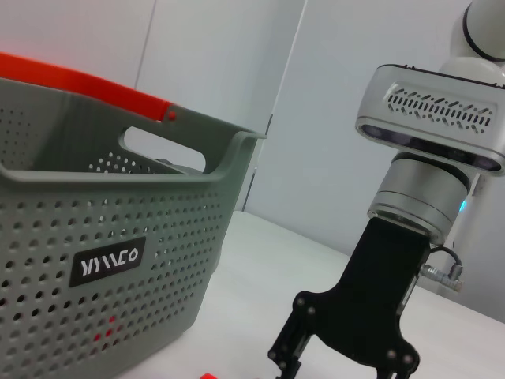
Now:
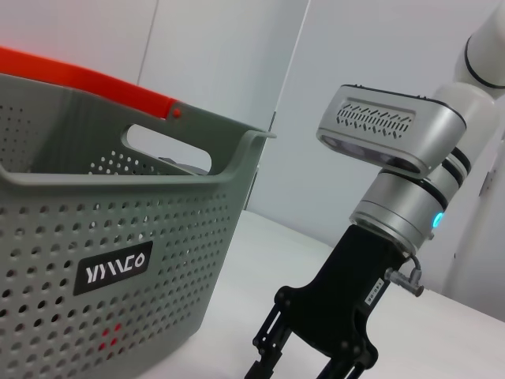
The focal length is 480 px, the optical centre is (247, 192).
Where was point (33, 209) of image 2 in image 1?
[31, 205]
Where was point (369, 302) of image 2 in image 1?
moved
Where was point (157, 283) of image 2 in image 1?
[150, 278]
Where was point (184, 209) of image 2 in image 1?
[176, 206]
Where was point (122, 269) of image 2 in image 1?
[116, 263]
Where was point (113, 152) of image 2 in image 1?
[110, 154]
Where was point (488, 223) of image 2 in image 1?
[480, 223]
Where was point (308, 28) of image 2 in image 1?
[303, 32]
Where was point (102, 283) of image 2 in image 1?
[97, 276]
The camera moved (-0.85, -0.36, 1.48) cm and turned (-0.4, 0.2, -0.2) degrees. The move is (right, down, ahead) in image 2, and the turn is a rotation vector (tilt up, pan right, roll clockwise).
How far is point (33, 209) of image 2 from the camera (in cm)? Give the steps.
In image 1: (31, 205)
Lens distortion: small
Without the rotation = (31, 205) rotated by (0.4, -0.2, 0.2) degrees = (29, 201)
Shift in y = 201 - 209 = -8 px, too small to triangulate
Depth by eye ≈ 21.7 cm
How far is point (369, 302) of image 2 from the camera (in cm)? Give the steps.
In image 1: it moved, so can't triangulate
Depth by eye ≈ 32.1 cm
